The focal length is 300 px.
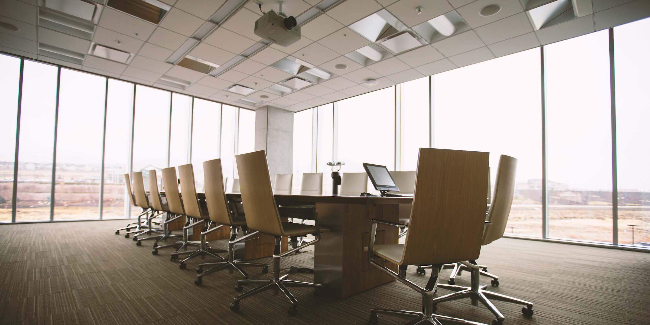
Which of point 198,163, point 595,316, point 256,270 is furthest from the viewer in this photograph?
point 198,163

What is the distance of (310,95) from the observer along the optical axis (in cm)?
802

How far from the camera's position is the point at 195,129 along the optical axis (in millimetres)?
8531

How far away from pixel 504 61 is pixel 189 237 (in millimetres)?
6735

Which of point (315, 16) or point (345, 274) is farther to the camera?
point (315, 16)

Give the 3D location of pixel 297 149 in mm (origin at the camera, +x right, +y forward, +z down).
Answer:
(-883, 9766, -417)

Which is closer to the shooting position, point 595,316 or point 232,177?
point 595,316

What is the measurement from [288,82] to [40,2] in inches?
169

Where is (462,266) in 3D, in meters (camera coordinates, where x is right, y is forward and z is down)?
(1.41, 3.08, 1.06)

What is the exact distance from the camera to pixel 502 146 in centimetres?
597

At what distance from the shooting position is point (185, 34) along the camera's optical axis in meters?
5.04

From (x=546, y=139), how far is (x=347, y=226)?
4827 millimetres

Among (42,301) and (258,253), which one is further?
(258,253)

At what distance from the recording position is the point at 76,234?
5266 mm

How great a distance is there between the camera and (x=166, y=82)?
24.3 feet

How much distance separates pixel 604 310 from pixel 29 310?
4.11 metres

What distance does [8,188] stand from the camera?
630 centimetres

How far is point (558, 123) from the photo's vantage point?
17.4 feet

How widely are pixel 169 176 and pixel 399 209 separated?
9.32 ft

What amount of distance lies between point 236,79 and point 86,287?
5.35 meters

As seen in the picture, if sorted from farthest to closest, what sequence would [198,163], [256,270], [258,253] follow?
[198,163], [258,253], [256,270]

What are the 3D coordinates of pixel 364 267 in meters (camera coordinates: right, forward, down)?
(0.34, 2.60, 0.91)

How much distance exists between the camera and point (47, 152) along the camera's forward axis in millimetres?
6707
